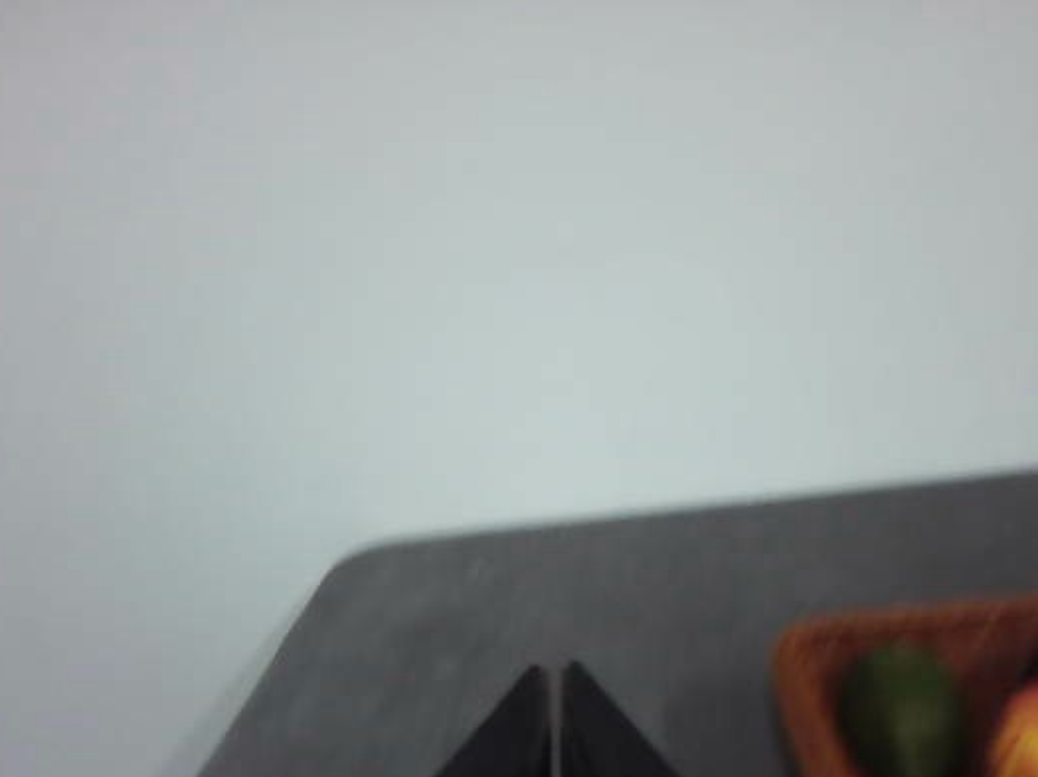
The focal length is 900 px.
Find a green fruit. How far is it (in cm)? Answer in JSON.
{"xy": [900, 696], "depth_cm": 40.6}
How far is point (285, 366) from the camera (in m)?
0.725
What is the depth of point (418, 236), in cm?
68.2
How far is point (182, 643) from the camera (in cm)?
82.5
